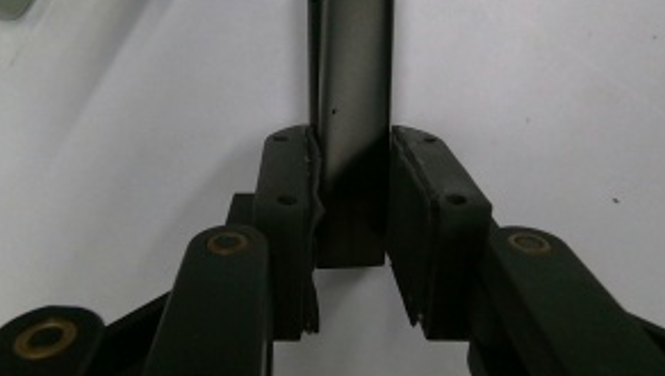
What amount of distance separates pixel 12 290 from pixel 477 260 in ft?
0.329

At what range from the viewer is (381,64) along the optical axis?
9.3cm

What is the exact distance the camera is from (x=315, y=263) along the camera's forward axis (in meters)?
0.097

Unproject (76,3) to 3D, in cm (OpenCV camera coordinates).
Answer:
(-5.6, -4.1, 10.5)

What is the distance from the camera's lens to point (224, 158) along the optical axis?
11.0 cm

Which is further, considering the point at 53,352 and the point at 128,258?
the point at 128,258

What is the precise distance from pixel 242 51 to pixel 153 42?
0.020m

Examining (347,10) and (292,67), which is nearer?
(347,10)

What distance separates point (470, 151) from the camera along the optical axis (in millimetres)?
114

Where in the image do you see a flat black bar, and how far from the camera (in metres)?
(351, 67), 0.091 metres

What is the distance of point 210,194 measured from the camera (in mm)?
111

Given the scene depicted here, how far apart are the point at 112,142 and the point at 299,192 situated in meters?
0.055

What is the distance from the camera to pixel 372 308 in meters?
0.116

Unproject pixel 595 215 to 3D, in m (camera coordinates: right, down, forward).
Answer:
(0.062, 0.006, 0.118)

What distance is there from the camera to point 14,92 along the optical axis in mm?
106

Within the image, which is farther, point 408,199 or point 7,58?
point 7,58

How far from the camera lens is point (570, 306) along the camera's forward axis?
0.200ft

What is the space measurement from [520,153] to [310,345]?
0.215ft
